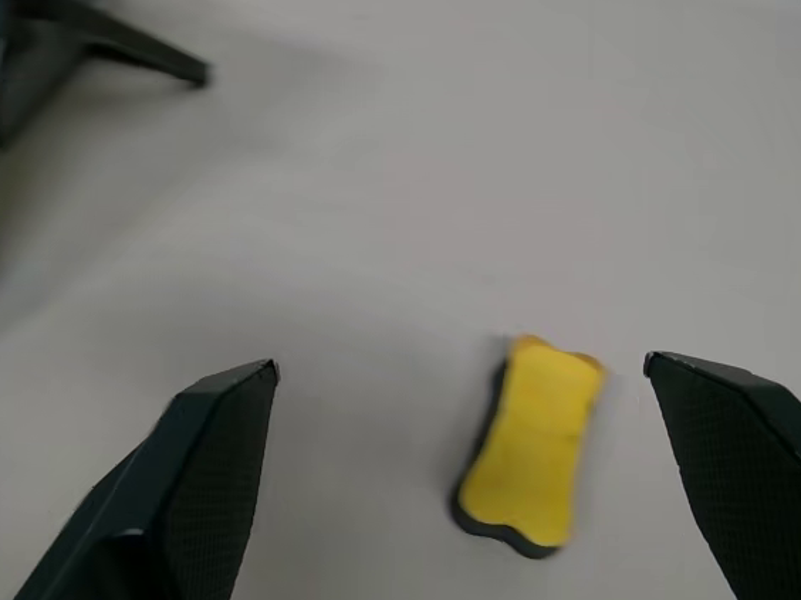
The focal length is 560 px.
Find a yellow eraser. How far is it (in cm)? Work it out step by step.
Location: (533, 443)
Edge pixels: (500, 541), (569, 352)
Size in pixels = sqrt((569 - 500)**2 + (541 - 352)**2) = 201 px
Physical size ~ 7.1 cm
Distance = focal length * physical size / size in pixels = 560 * 7.1 / 201 = 19.8 cm
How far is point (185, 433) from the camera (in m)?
0.070
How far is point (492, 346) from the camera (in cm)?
22.0
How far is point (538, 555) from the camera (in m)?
0.175
